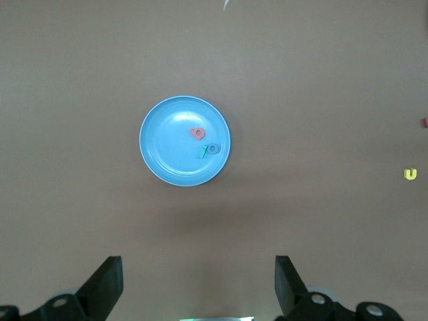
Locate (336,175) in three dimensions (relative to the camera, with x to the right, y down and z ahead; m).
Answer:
(0.278, 0.028, 0.595)

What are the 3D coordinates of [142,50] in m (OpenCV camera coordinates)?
(-0.157, -0.240, 0.547)

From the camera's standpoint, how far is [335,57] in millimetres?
546

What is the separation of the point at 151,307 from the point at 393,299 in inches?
24.33

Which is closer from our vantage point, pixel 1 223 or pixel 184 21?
pixel 184 21

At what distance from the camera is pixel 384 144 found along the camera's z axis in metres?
0.580

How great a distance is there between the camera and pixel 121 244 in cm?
63.4

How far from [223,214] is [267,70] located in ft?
1.105

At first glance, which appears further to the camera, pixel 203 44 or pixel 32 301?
pixel 32 301

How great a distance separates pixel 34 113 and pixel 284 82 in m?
0.558

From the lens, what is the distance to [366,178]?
1.956 ft

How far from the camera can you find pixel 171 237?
628 millimetres

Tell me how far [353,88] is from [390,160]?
7.40 inches

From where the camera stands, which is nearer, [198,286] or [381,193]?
[381,193]

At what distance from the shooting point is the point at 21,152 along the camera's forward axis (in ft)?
1.947

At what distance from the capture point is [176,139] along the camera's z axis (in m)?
0.578

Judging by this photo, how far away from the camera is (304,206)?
0.610 metres

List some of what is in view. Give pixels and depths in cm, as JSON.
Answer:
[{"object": "blue plate", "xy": [160, 160], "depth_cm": 58.7}]
